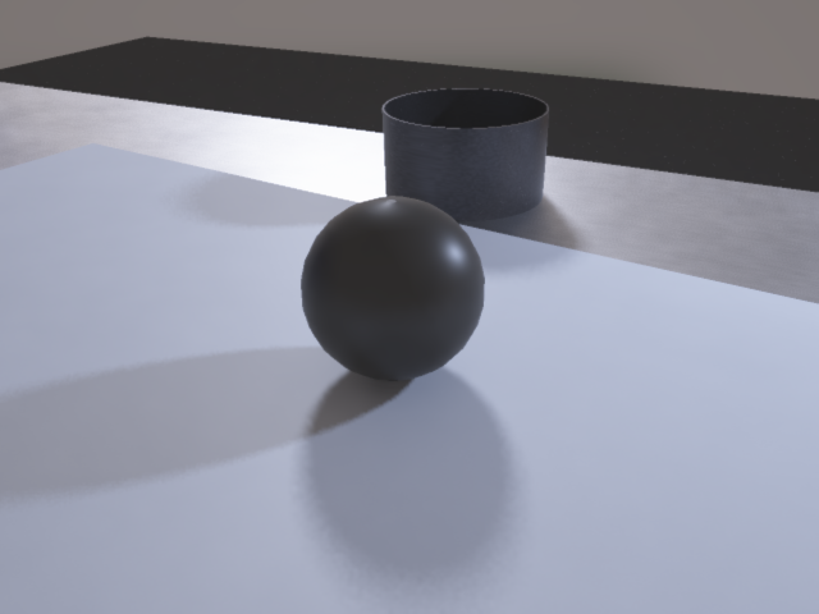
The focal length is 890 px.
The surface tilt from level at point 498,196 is 89 deg.
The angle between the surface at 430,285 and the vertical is 27 deg.
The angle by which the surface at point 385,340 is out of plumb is 6 deg.
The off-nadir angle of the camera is 64 deg.
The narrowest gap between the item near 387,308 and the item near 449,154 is 130 millimetres.
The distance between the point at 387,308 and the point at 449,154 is 195 millimetres.
